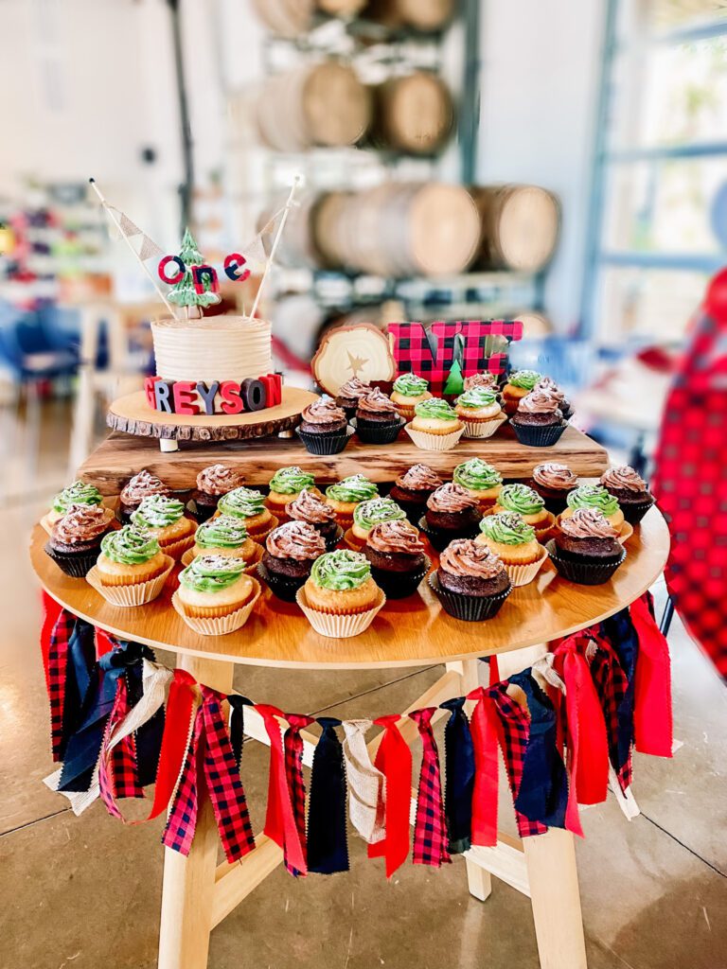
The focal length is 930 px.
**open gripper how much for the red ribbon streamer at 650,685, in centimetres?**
It's about 3.5 centimetres across.

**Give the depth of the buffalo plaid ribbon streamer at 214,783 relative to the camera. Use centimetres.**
About 84.5 centimetres.

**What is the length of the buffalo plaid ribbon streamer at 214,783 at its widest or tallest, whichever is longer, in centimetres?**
Maybe 16.0 centimetres.

